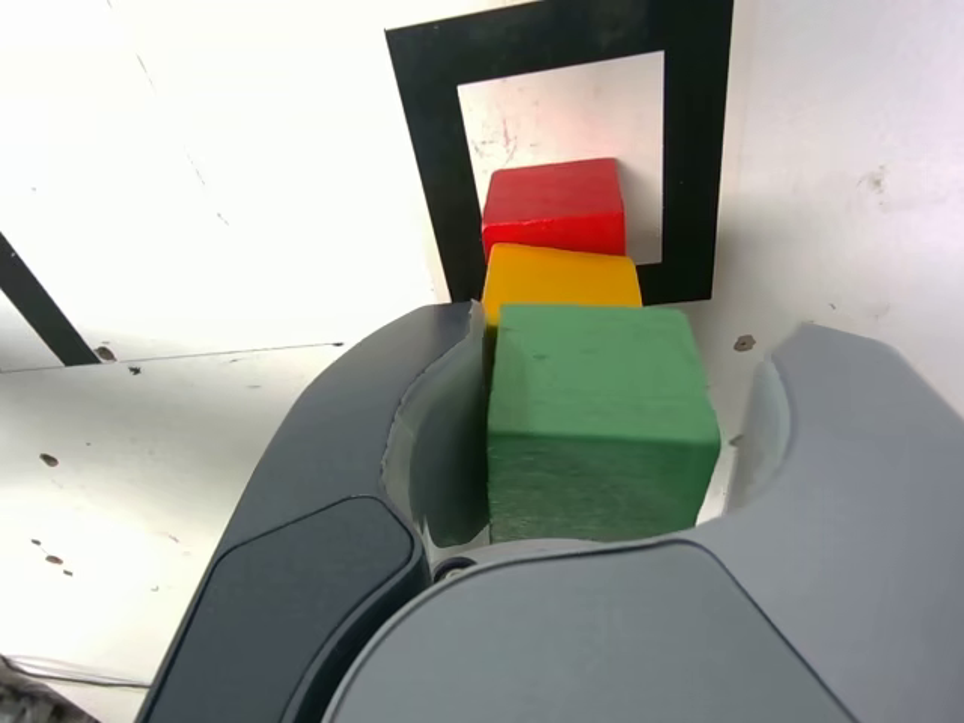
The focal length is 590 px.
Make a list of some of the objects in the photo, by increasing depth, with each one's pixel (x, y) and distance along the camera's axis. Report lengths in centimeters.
yellow block: [515, 274]; 15.9 cm
red block: [577, 205]; 16.6 cm

